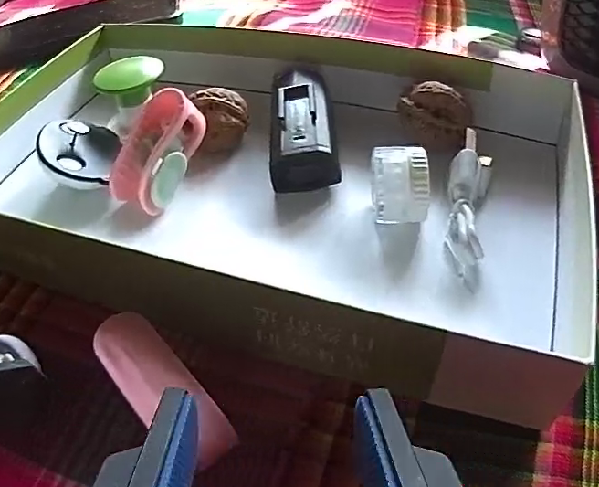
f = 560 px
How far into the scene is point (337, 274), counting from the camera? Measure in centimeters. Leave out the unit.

19.0

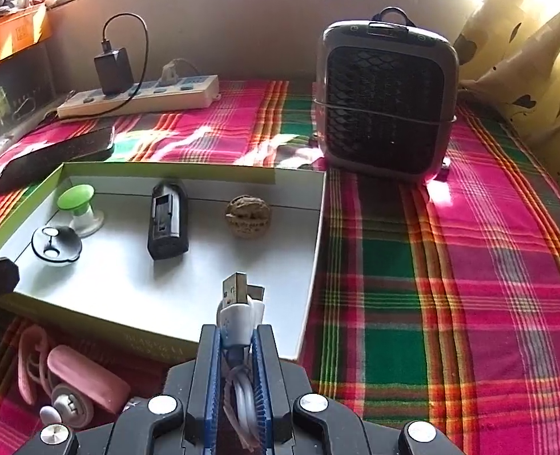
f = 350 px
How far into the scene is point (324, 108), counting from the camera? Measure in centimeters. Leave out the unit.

28.2

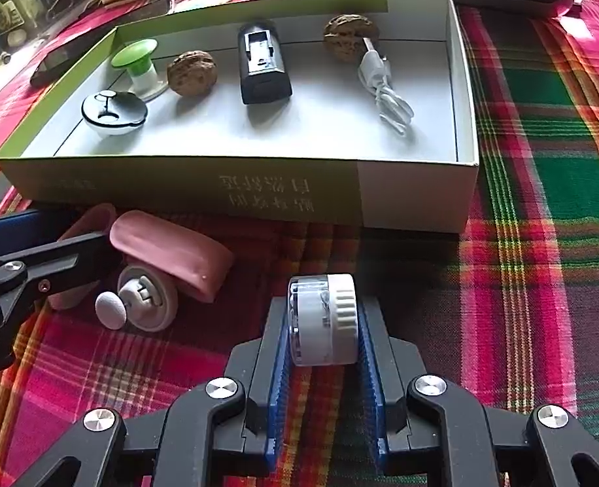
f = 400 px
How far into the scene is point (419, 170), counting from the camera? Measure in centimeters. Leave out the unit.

11.8

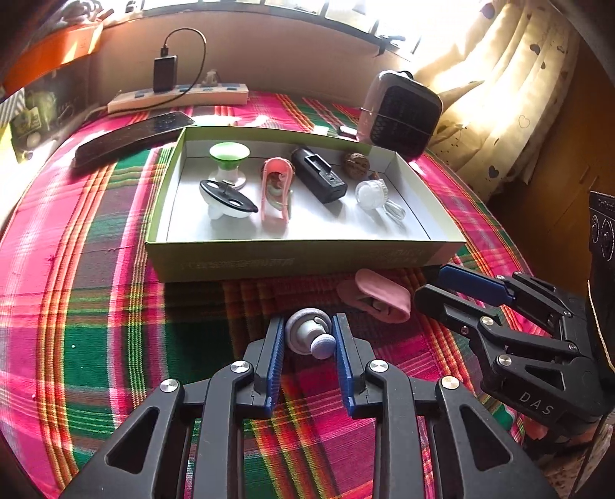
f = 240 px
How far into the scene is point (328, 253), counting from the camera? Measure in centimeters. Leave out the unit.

13.8

